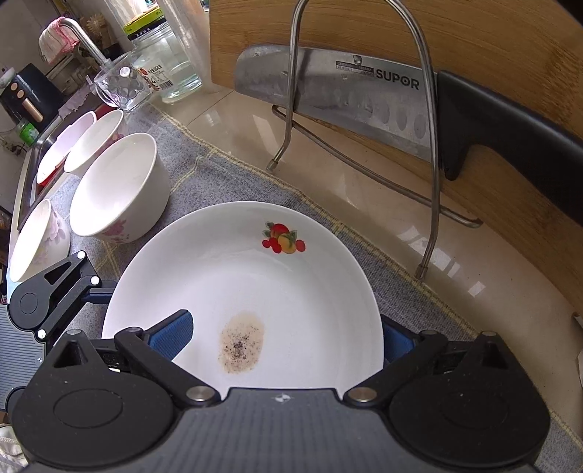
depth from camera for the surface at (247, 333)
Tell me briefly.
Approximately 15.9 cm.

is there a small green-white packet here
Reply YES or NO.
NO

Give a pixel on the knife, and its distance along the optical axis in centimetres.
(347, 94), 13.1 cm

